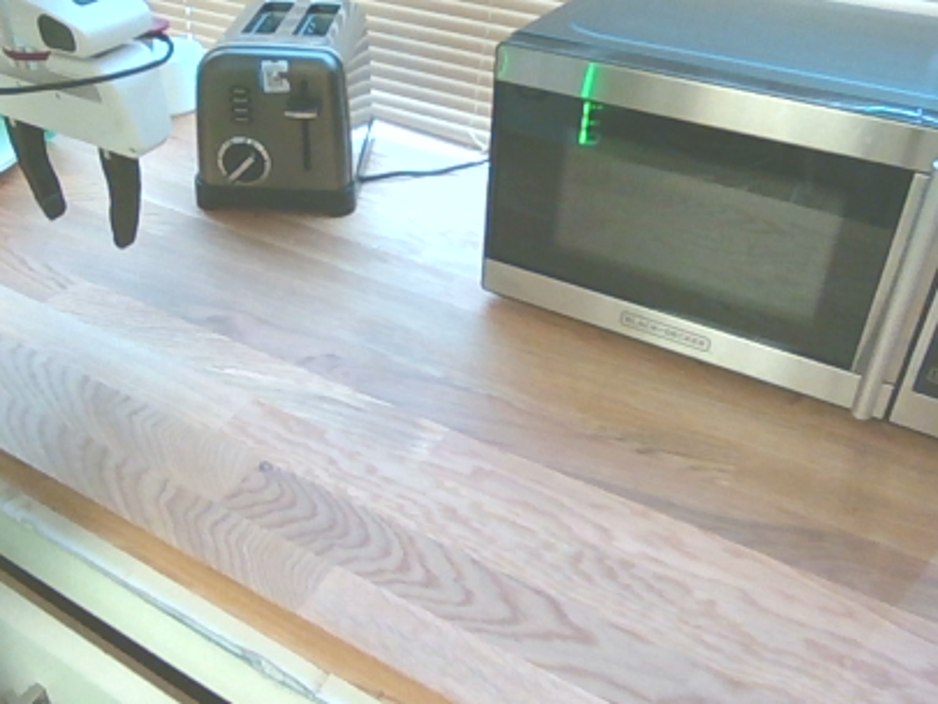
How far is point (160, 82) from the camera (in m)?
0.651
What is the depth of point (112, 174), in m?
0.694
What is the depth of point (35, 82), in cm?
67.9
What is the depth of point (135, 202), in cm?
72.3
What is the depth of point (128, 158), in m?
0.694
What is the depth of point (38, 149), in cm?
74.4
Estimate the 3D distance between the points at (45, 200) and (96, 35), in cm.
21.0
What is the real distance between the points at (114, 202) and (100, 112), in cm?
8.4
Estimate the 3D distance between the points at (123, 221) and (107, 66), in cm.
14.5
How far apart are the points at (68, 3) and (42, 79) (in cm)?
8.1
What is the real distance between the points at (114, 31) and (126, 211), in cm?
15.7
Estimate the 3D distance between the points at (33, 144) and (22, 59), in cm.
10.4
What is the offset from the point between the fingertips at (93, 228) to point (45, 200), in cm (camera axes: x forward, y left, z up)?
0.0, 4.1, 2.3
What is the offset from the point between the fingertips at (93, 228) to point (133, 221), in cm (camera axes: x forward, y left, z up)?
-3.3, -4.2, 0.5
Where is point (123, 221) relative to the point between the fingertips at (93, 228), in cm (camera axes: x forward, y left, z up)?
-4.3, -3.8, 0.5
